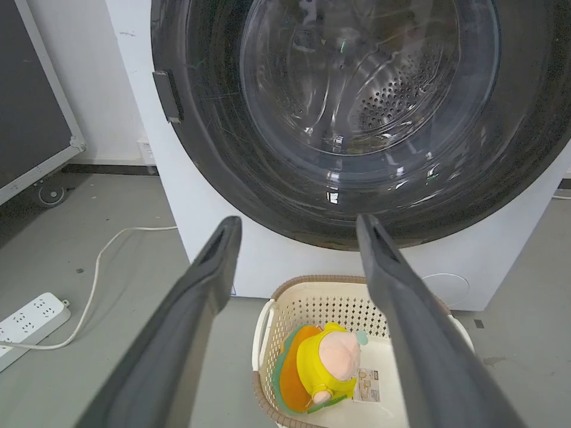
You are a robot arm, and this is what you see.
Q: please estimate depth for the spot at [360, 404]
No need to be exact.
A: 48cm
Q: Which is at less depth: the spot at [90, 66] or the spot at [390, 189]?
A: the spot at [390, 189]
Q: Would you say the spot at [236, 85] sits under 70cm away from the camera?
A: yep
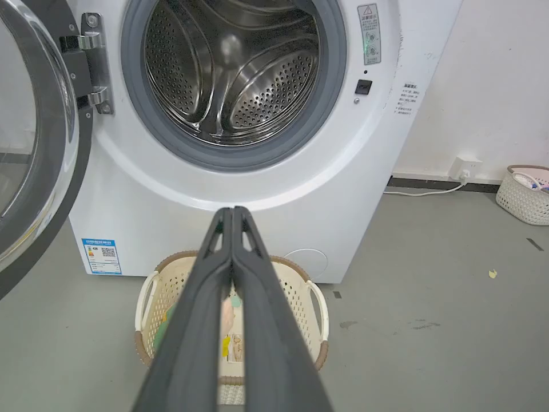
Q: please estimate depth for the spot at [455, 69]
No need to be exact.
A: 98cm
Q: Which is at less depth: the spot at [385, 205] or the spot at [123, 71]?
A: the spot at [123, 71]
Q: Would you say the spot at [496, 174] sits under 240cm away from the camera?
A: yep
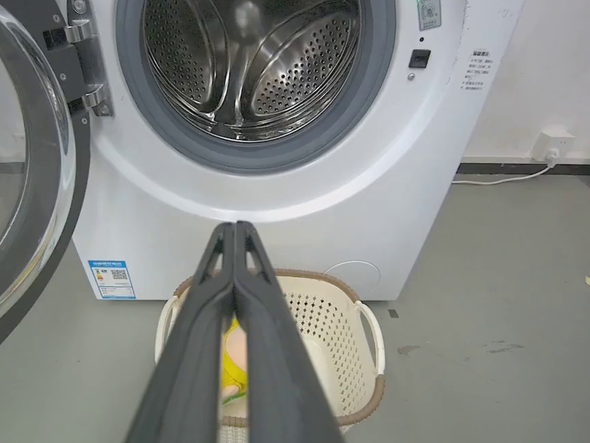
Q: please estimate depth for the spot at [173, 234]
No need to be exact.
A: 53cm
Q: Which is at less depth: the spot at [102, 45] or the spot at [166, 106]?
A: the spot at [102, 45]
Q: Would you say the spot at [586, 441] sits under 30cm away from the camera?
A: nope
